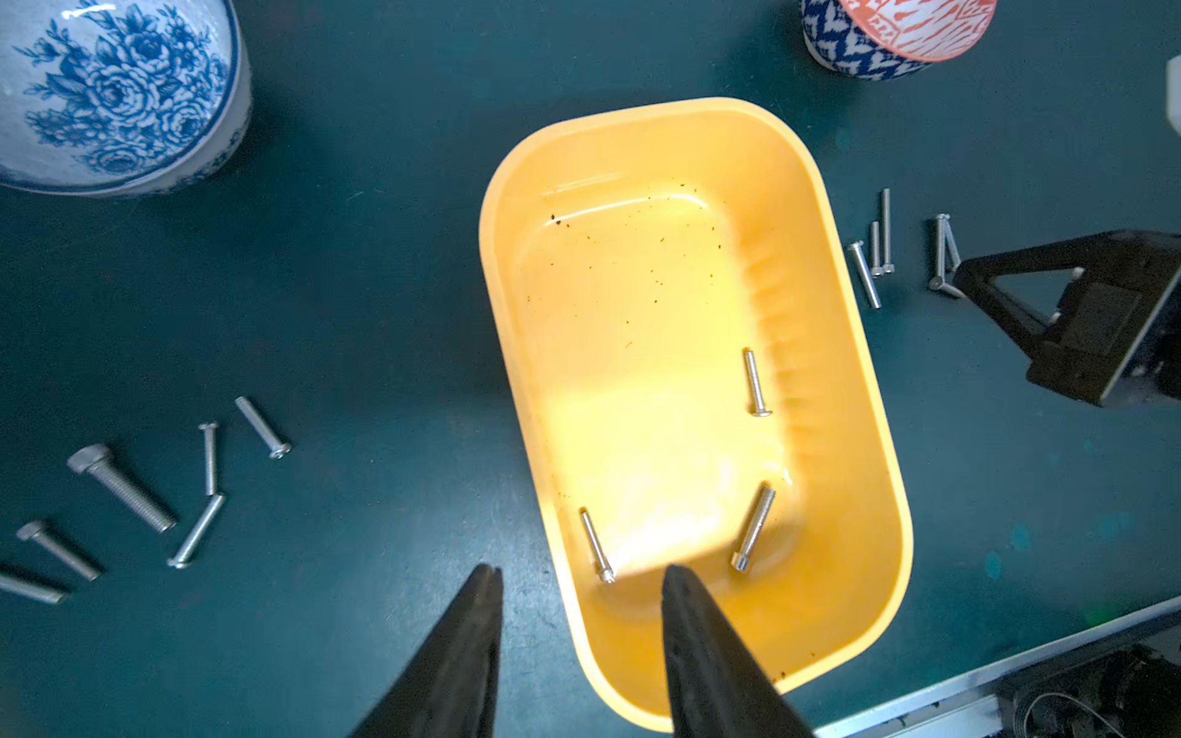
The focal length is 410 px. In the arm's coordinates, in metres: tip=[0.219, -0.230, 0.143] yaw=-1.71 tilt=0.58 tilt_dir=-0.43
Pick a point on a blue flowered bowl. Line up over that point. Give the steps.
Blue flowered bowl: at (125, 83)
Where the gripper would land: (550, 504)
Gap right in the image ≈ -0.196 m
Gap up in the image ≈ 0.180 m
Image right, in the arm's axes = (cos(yaw), sin(yaw)) = (cos(-1.71), sin(-1.71)) = (-0.139, -0.990)
Image up, in the arm's axes = (-sin(yaw), cos(yaw)) = (0.990, -0.139)
Move = gap right × image right + gap up × image up = -0.196 × (-0.139, -0.990) + 0.180 × (0.990, -0.139) = (0.205, 0.169) m
New position = tip + move = (0.219, -0.230) + (0.205, 0.169) = (0.424, -0.061) m
Length of the move = √(0.205² + 0.169²) = 0.266 m
Already lined up (within 0.02 m)? 0.266 ≥ 0.02, so no
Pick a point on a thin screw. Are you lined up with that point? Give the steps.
Thin screw: at (243, 403)
Where the gripper would land: (550, 504)
Gap right in the image ≈ -0.145 m
Gap up in the image ≈ 0.040 m
Image right, in the arm's axes = (cos(yaw), sin(yaw)) = (cos(-1.71), sin(-1.71)) = (-0.139, -0.990)
Image up, in the arm's axes = (-sin(yaw), cos(yaw)) = (0.990, -0.139)
Move = gap right × image right + gap up × image up = -0.145 × (-0.139, -0.990) + 0.040 × (0.990, -0.139) = (0.060, 0.138) m
New position = tip + move = (0.219, -0.230) + (0.060, 0.138) = (0.279, -0.092) m
Length of the move = √(0.060² + 0.138²) = 0.150 m
Lined up (within 0.02 m)? 0.150 ≥ 0.02, so no
